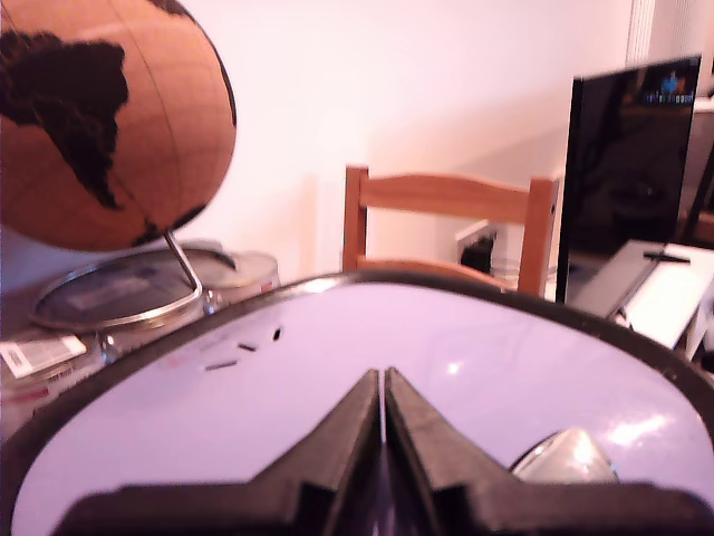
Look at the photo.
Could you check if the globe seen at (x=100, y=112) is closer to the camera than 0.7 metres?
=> yes
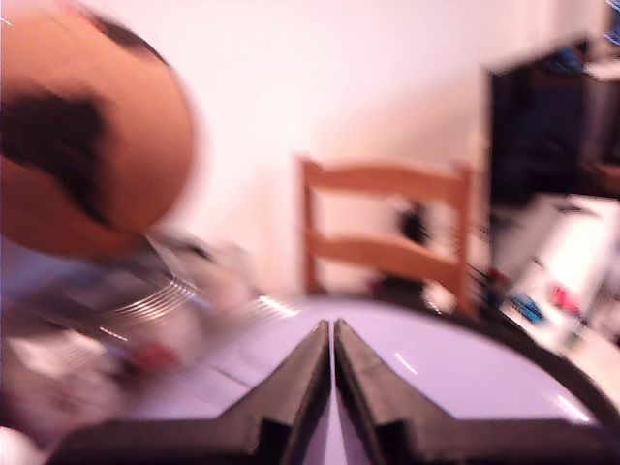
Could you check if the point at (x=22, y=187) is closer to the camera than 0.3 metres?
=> no
